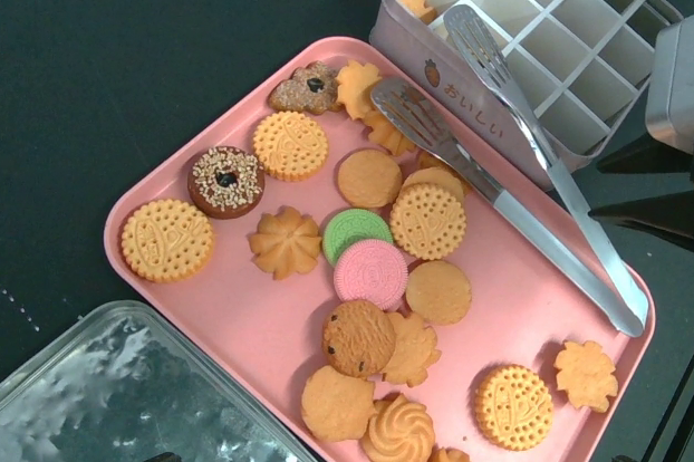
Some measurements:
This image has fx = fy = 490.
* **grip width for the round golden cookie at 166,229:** 48 mm
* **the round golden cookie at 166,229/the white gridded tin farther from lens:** the white gridded tin
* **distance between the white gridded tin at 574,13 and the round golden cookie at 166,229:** 323 mm
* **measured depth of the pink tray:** 276 mm
